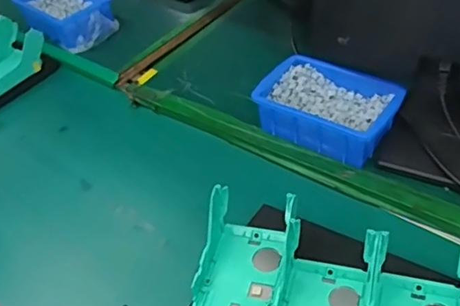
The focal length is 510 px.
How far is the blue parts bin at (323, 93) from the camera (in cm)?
58.0
